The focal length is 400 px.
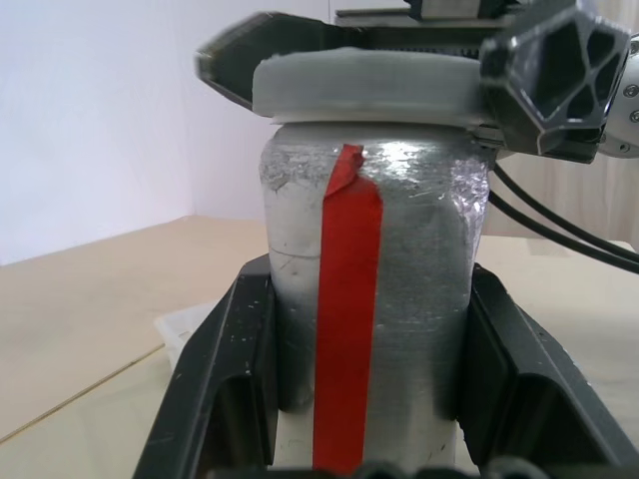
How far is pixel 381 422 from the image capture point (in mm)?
72

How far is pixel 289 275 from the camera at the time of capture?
0.230 feet

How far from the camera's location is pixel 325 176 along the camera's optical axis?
0.06 m

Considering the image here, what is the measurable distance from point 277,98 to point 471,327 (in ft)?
0.17

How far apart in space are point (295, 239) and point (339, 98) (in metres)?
0.02

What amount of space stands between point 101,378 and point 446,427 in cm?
30.4

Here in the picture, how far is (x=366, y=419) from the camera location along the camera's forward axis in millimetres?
72

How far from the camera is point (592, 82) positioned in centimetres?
6.7

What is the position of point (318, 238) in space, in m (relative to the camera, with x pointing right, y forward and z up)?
(0.000, 0.065, 0.000)

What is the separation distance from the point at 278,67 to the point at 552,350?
0.06 meters

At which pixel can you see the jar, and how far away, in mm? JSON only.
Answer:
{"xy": [369, 298], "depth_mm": 65}

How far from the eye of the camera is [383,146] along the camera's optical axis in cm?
6.2

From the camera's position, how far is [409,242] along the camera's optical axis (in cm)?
6.3

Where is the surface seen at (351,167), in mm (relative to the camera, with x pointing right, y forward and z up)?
(5, 62, 12)

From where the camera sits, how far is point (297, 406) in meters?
0.08
